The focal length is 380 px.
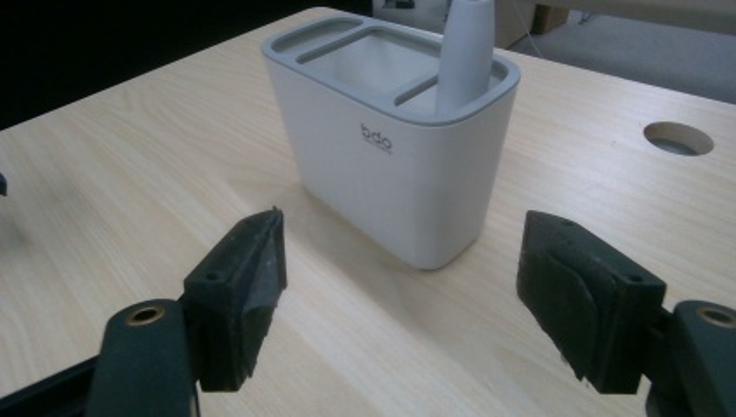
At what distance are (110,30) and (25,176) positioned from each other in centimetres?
37.9

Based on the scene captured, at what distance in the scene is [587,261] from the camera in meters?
0.07

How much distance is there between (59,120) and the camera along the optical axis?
1.358ft

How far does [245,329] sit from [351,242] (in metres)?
0.19

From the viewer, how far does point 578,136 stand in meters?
0.33

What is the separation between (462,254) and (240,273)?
0.20 m

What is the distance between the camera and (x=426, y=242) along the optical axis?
0.708 feet

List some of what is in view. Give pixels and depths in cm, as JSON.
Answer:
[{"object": "holder", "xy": [391, 164], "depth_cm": 18.4}, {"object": "stick", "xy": [464, 52], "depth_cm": 16.1}]

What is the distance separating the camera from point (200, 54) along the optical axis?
51.4 cm

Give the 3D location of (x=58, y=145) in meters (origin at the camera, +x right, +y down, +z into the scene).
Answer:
(-0.314, -0.064, 0.380)

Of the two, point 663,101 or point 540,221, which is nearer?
point 540,221

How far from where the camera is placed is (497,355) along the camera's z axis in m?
0.20

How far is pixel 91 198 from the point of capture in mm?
317

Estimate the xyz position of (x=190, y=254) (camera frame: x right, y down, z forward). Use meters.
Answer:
(-0.125, 0.033, 0.265)

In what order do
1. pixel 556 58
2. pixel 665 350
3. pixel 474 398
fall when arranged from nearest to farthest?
pixel 665 350 → pixel 474 398 → pixel 556 58

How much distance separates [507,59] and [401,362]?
0.547ft

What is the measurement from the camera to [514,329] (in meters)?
0.21
